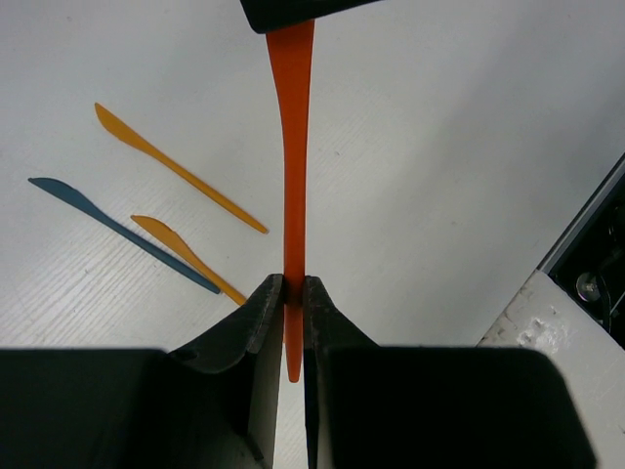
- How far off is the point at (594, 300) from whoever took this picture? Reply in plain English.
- Measured from the camera, the point at (594, 300) is 372 mm away.
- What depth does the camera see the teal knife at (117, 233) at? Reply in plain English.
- The teal knife at (117, 233) sits 325 mm from the camera.
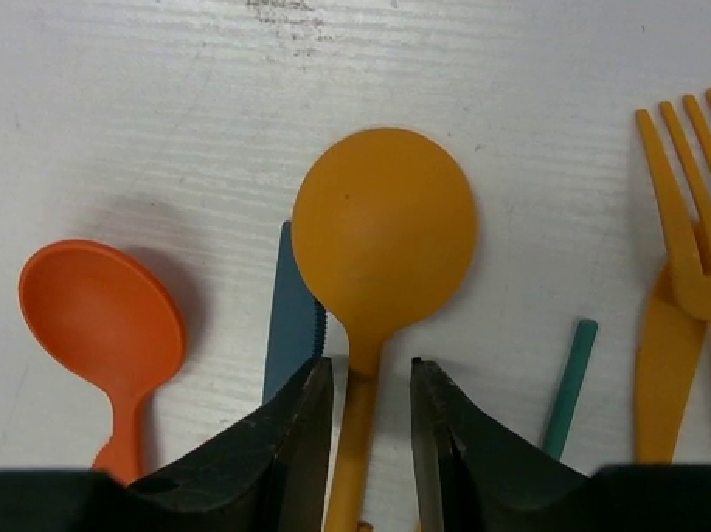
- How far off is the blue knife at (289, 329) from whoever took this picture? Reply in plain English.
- Measured from the camera, the blue knife at (289, 329) is 151 mm away.
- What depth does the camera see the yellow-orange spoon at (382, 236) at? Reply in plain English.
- The yellow-orange spoon at (382, 236) sits 137 mm from the camera.
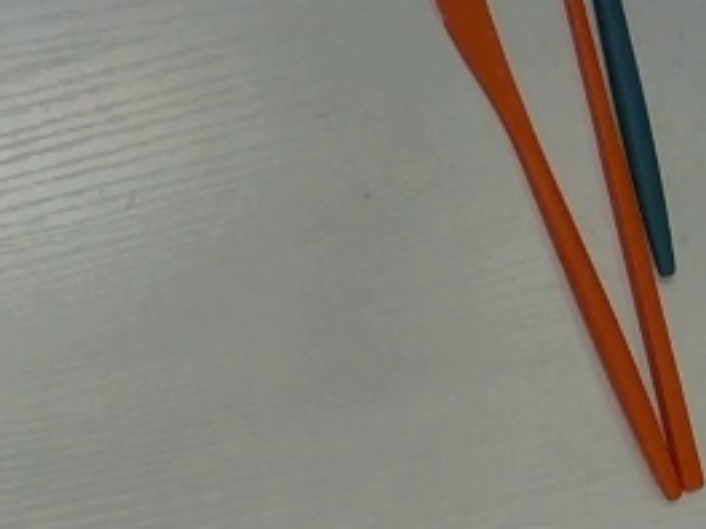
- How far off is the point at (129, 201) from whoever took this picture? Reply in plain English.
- Measured from the camera, the point at (129, 201) is 296 mm away.
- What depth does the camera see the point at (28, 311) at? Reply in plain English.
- The point at (28, 311) sits 287 mm from the camera.
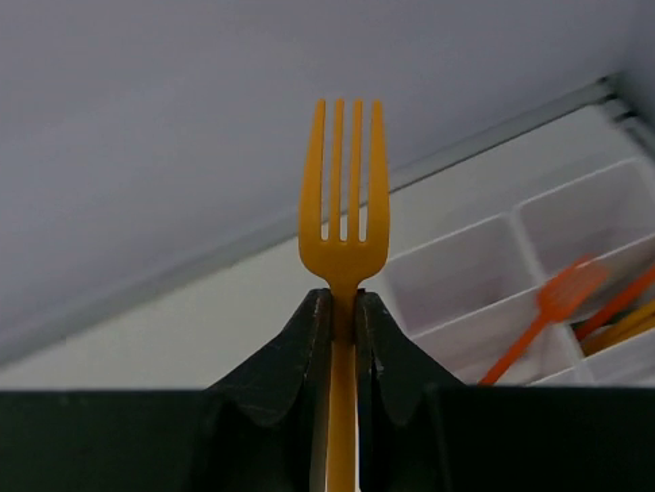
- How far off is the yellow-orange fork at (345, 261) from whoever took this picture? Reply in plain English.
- Measured from the camera, the yellow-orange fork at (345, 261) is 136 mm away.
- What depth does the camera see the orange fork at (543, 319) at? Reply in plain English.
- The orange fork at (543, 319) sits 342 mm from the camera.
